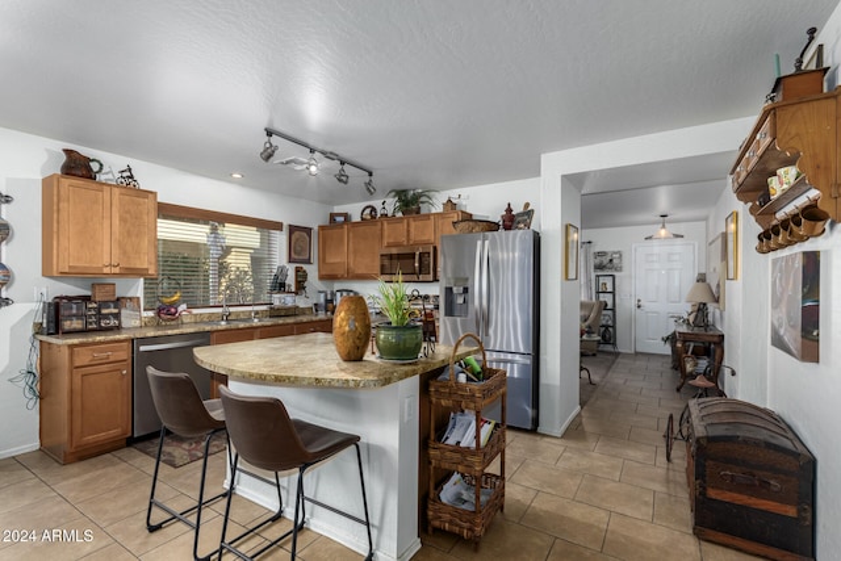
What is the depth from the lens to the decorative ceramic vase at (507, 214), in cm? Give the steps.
Edge pixels: (507, 202), (507, 230)
Physical size across the line of sight ≈ 27.1 cm
Apparent size = 230 - 202 = 28 px
Focal length ≈ 400 px
Depth = focal length * physical size / apparent size = 400 * 27.1 / 28 = 387.1 cm
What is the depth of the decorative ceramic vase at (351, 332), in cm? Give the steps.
Edge pixels: (352, 294), (352, 362)
Physical size across the line of sight ≈ 32.4 cm
Apparent size = 362 - 294 = 68 px
Depth = focal length * physical size / apparent size = 400 * 32.4 / 68 = 190.6 cm
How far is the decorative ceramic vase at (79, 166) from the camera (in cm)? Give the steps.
Edge pixels: (63, 161), (103, 168)
Physical size across the line of sight ≈ 33.3 cm
Apparent size = sqrt((103 - 63)^2 + (168 - 161)^2) = 41 px
Depth = focal length * physical size / apparent size = 400 * 33.3 / 41 = 324.9 cm
